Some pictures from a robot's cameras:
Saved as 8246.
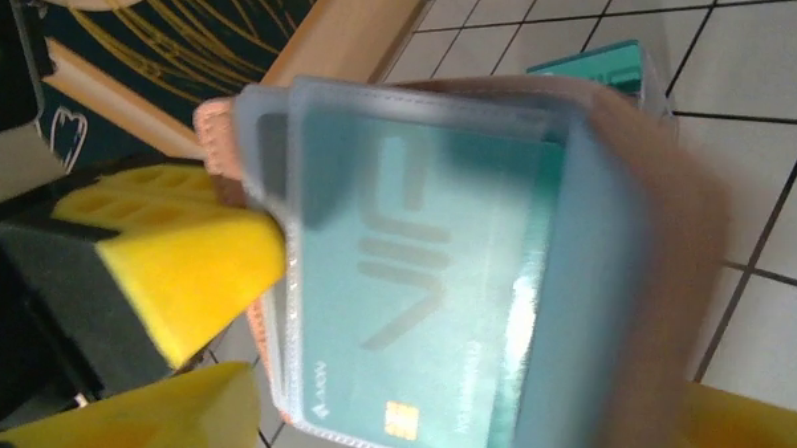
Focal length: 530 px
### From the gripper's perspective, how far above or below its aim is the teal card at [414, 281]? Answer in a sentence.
Jog 0.2 inches up.

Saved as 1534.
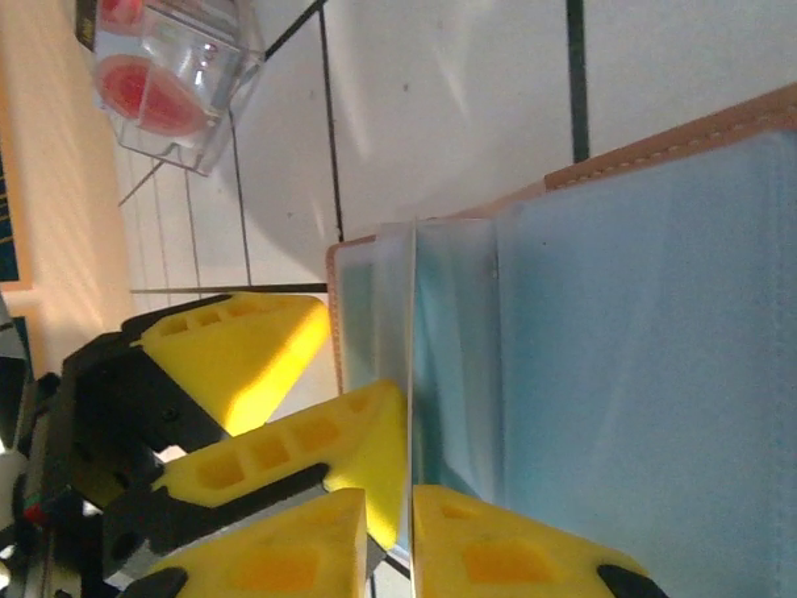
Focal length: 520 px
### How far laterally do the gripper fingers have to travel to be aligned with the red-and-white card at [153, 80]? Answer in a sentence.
I'd say 4.3 inches left.

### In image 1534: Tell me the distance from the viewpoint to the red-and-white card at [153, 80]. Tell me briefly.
Approximately 9.7 inches.

